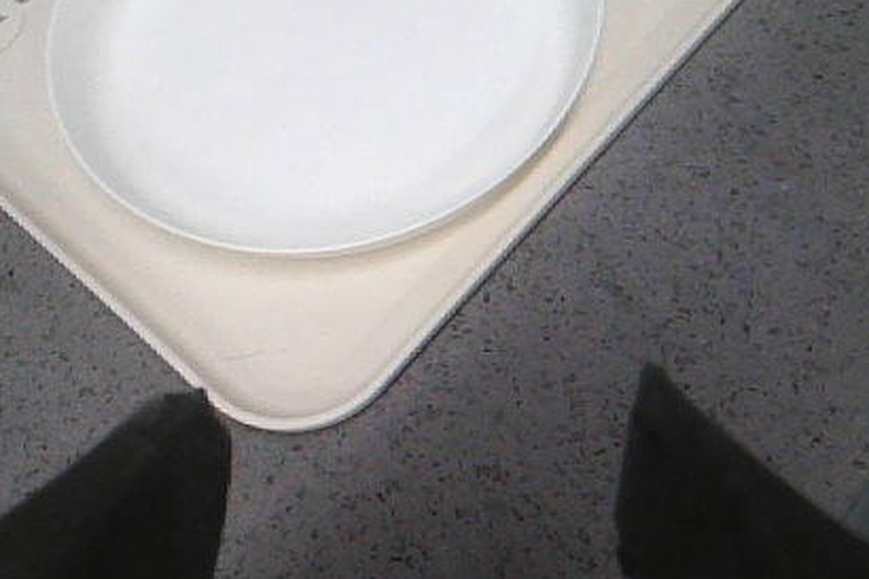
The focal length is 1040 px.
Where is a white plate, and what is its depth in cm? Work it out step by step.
Pixel: (329, 28)
Edge pixels: (51, 30), (598, 30)
Size in pixels = 598 - 51 = 547 px
Physical size ≈ 18.3 cm
Distance from the camera = focal length * physical size / size in pixels = 1040 * 18.3 / 547 = 34.8 cm
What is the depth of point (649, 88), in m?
0.329
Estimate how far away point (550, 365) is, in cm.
29.8
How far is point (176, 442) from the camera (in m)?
0.105
